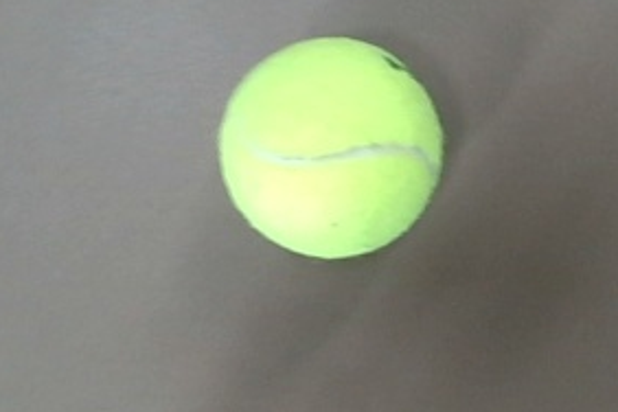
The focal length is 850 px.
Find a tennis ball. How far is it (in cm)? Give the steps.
Pixel: (332, 141)
Edge pixels: (220, 147), (441, 147)
Apparent size = 441 - 220 = 221 px
Physical size ≈ 6.2 cm
Distance from the camera = focal length × physical size / apparent size = 850 × 6.2 / 221 = 23.8 cm
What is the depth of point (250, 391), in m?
0.291
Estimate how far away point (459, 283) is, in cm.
28.6
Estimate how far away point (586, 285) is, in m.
0.287
